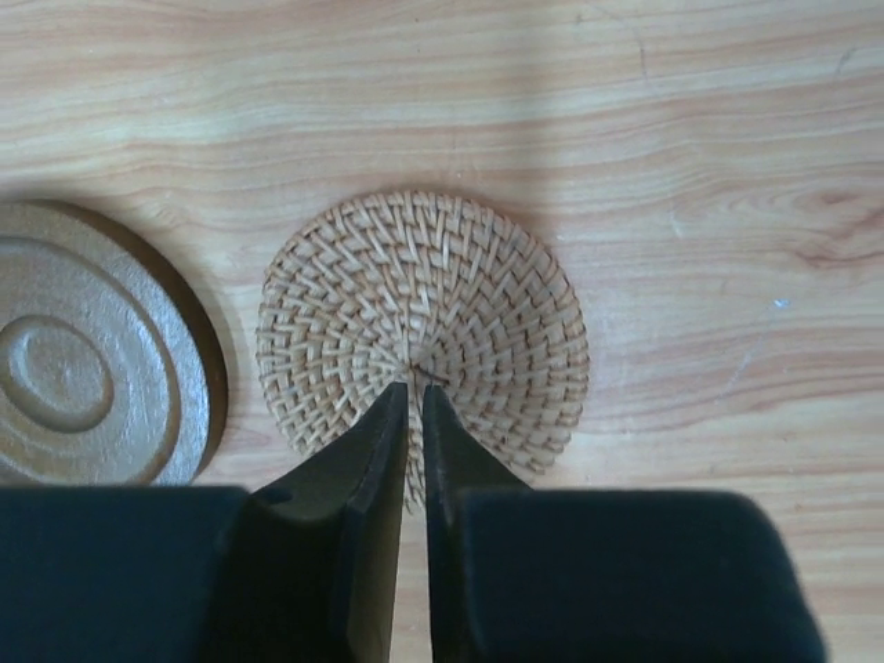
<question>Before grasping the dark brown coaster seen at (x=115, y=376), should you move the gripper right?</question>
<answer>no</answer>
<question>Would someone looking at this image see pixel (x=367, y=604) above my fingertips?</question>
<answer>no</answer>
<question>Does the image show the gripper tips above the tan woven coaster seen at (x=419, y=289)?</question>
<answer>no</answer>
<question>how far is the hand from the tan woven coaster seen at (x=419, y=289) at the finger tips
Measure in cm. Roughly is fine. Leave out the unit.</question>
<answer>3</answer>
